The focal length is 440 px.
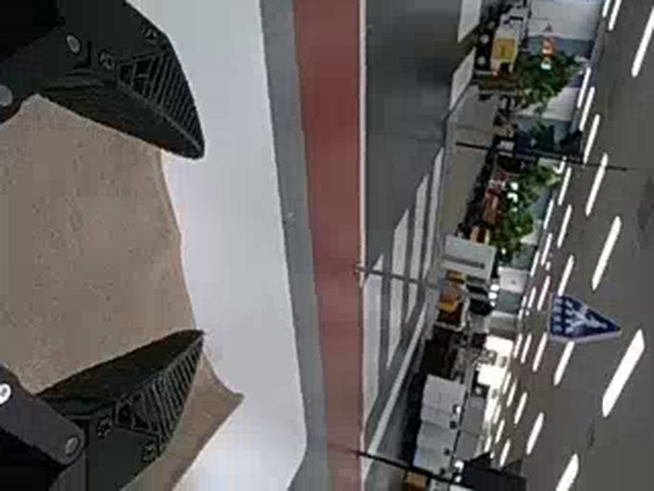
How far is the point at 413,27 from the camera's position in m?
3.907

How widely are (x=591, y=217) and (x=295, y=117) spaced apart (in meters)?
7.408

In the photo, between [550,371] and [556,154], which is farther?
[550,371]

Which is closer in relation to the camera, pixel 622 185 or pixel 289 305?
pixel 289 305

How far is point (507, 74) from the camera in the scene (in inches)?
315.76

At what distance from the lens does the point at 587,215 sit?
26.303ft

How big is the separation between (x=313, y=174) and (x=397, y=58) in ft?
5.524

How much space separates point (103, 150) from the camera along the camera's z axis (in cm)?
31.8

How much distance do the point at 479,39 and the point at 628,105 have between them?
2.881 meters

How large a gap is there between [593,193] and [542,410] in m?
4.168

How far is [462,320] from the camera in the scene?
9.092 m

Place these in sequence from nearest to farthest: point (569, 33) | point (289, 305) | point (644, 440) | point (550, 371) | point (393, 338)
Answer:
point (289, 305)
point (644, 440)
point (393, 338)
point (550, 371)
point (569, 33)

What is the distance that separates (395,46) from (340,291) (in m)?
2.019

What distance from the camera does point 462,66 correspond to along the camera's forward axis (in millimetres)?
7022

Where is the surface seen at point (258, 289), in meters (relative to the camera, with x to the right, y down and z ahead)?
(-0.084, 0.055, 0.563)

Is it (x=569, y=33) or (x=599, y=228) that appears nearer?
(x=599, y=228)

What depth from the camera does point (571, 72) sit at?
8822 mm

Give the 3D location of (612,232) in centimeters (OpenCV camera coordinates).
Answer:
(426.8, -19.9, 622.6)

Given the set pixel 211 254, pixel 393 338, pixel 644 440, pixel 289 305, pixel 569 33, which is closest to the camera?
pixel 211 254

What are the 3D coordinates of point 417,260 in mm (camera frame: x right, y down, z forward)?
(1324, 221, 6318)

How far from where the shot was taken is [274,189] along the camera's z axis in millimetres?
546

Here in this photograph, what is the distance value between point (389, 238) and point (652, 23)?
5854mm

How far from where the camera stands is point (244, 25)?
43.1 cm
